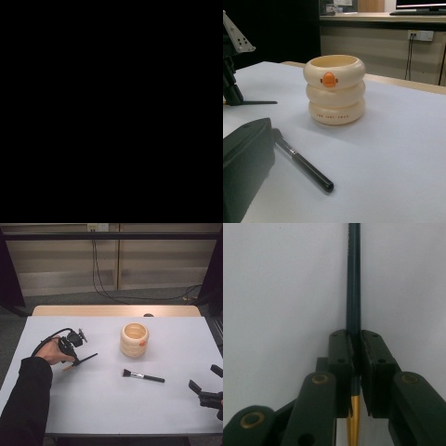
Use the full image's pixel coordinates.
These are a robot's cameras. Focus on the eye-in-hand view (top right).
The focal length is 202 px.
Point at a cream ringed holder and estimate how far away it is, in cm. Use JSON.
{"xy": [333, 86], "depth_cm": 29.8}
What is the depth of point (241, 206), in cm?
6.4
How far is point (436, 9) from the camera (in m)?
1.665
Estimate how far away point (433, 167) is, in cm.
25.2
